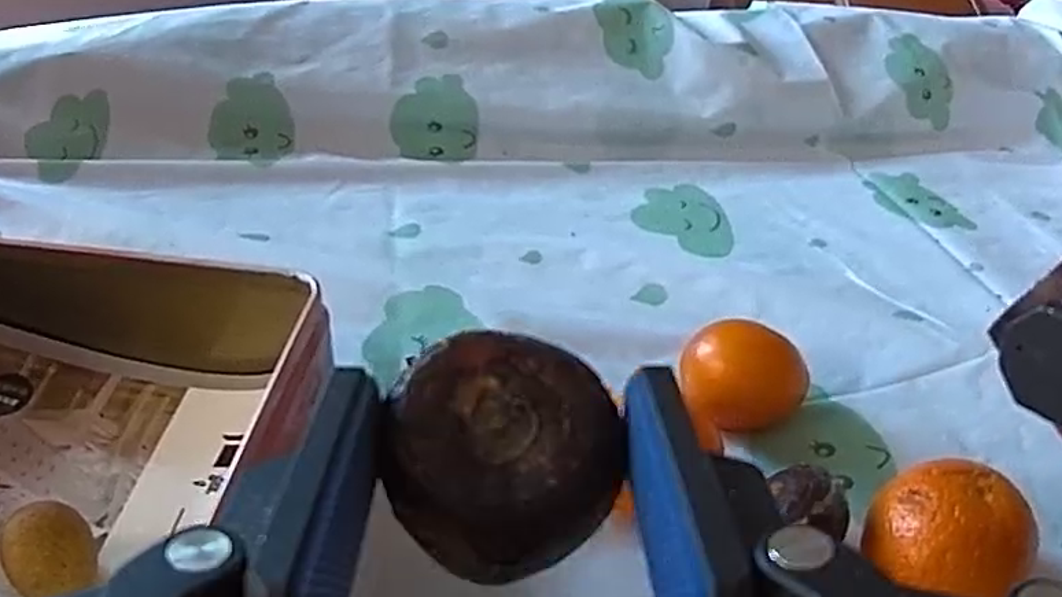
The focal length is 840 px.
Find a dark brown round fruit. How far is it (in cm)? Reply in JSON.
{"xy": [501, 456], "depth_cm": 11.0}
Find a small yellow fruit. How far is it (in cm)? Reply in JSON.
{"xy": [48, 548], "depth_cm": 16.1}
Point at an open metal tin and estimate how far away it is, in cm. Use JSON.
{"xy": [114, 291], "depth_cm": 24.1}
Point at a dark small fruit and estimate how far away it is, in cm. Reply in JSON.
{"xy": [807, 497], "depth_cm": 17.7}
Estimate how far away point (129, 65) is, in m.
0.403
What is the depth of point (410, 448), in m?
0.110
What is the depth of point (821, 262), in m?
0.329
